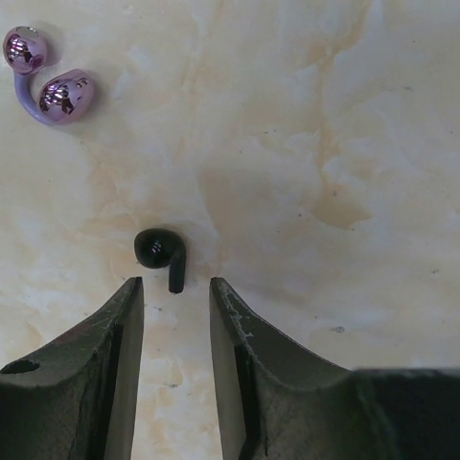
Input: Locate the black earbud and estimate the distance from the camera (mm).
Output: [161, 251], 152 mm
